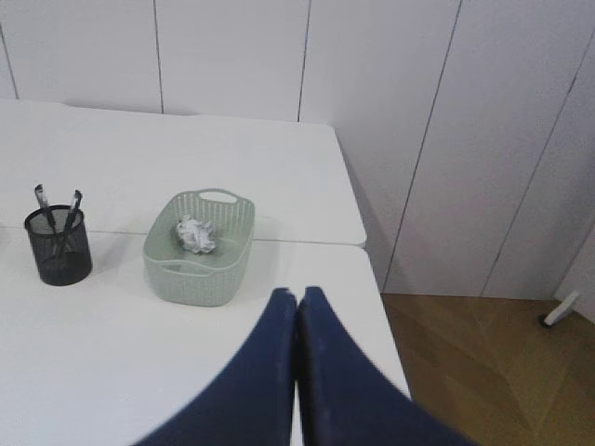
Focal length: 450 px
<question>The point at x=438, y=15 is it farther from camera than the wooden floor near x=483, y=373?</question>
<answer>No.</answer>
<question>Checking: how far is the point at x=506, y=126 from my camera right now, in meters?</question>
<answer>~1.411 m.</answer>
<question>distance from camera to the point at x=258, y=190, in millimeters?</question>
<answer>~1023 mm.</answer>
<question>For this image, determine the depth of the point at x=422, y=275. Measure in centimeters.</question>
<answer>~174.9 cm.</answer>
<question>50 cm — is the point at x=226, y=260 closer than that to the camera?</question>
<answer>No.</answer>
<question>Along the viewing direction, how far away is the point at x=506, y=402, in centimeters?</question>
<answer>~141.8 cm.</answer>
